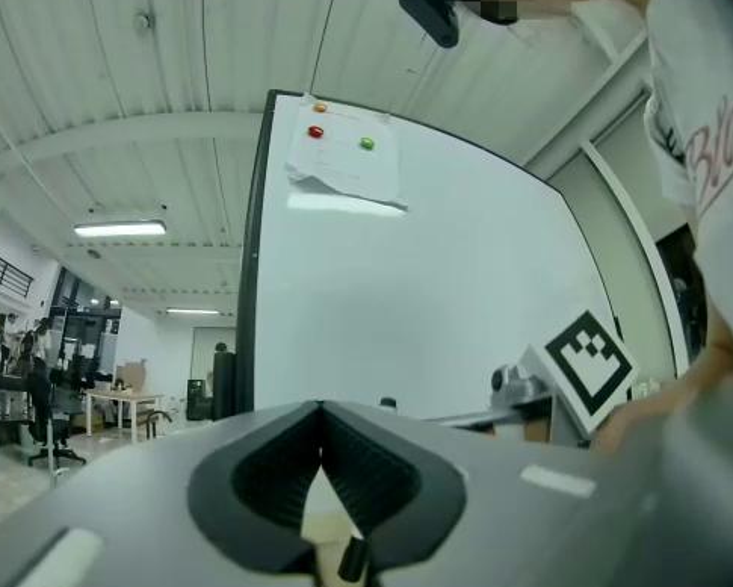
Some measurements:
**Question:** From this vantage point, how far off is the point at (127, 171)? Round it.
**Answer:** 1.14 metres

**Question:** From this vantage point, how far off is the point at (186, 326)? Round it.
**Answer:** 3.05 metres

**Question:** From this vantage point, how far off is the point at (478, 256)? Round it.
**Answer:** 0.39 metres

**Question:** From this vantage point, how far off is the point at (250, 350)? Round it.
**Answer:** 0.21 metres

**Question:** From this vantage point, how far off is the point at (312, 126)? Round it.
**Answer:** 0.35 metres

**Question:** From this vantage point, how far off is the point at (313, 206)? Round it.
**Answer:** 0.30 metres

